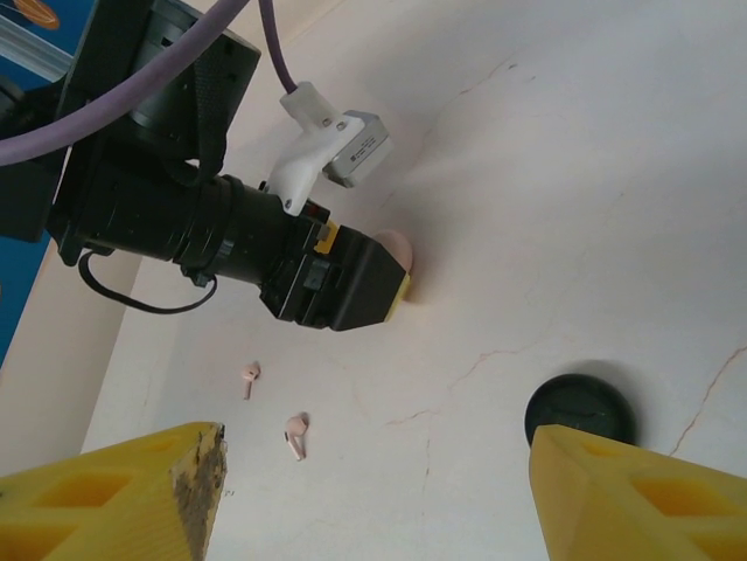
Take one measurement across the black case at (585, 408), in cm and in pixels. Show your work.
Physical span ≈ 4.6 cm
Opposite edges: (526, 409), (631, 408)
Span in pixels = sqrt((631 - 526)^2 + (409 - 408)^2) = 105 px
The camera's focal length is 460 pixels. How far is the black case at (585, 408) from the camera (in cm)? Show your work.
Distance = focal length * physical span / span in pixels = 460 * 4.6 / 105 = 20.2 cm
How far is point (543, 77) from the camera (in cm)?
30.8
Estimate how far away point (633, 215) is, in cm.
23.8
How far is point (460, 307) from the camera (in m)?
0.295
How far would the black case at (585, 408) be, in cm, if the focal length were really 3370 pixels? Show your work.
Distance = focal length * physical span / span in pixels = 3370 * 4.6 / 105 = 147.6 cm
